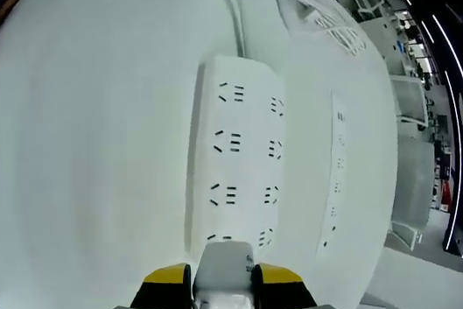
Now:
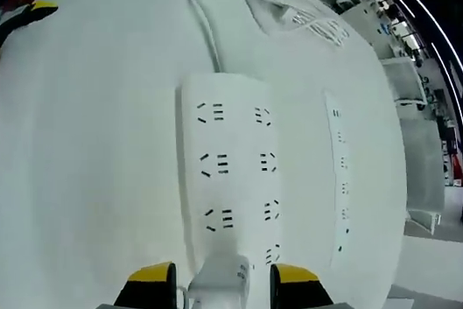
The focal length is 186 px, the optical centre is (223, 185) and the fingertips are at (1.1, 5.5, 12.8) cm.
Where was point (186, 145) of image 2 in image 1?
[203, 118]
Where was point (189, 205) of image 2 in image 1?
[196, 174]
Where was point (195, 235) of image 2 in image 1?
[198, 206]
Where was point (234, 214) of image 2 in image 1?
[237, 192]
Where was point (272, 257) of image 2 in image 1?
[265, 240]
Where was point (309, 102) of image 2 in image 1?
[318, 102]
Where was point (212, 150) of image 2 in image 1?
[227, 127]
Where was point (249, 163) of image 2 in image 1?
[258, 146]
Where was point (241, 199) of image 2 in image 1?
[245, 179]
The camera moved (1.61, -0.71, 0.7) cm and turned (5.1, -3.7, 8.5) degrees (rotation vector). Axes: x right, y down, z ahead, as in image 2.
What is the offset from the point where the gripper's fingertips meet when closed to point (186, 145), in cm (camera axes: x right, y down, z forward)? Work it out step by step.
In image 1: (203, 118)
Lens distortion: small
Without the rotation = (203, 118) rotated by (-5.1, 3.7, -8.5) degrees = (207, 139)
Disparity in x = 207 − 186 = 21 px
Pixels from centre = 207 − 223 = -16 px
Depth = (focal length × move right − pixels from centre × move ahead) ÷ disparity = (186 × 1.61 − (-16) × 0.7) ÷ 21 = (299.46 − (-11.2)) ÷ 21 = 310.66 ÷ 21 = 14.8 cm
Right of the camera = (x − centre x) × depth ÷ focal length = (186 − 223) × 14.8 ÷ 186 = -2.9 cm
Down from the camera = (y − centre y) × depth ÷ focal length = (145 − 185) × 14.8 ÷ 186 = -3.2 cm
Offset = (right, down, depth) − fingertips = (-2.9, -3.2, 14.8) − (1.1, 5.5, 12.8) = (-4.0, -8.7, 2.0) cm
Would closing now pinch that exact spot? no
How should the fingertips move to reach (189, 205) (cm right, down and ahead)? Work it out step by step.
In image 1: (196, 174)
Lens distortion: small
Without the rotation = (196, 174) rotated by (-5.1, 3.7, -8.5) degrees = (208, 194)
Disparity in x = 208 − 189 = 19 px
Pixels from centre = 208 − 223 = -15 px
Depth = (focal length × move right − pixels from centre × move ahead) ÷ disparity = (186 × 1.61 − (-15) × 0.7) ÷ 19 = (299.46 − (-10.5)) ÷ 19 = 309.96 ÷ 19 = 16.3 cm
Right of the camera = (x − centre x) × depth ÷ focal length = (189 − 223) × 16.3 ÷ 186 = -3.0 cm
Down from the camera = (y − centre y) × depth ÷ focal length = (205 − 185) × 16.3 ÷ 186 = 1.8 cm
Offset = (right, down, depth) − fingertips = (-3.0, 1.8, 16.3) − (1.1, 5.5, 12.8) = (-4.1, -3.7, 3.5) cm
Would closing now pinch that exact spot? no
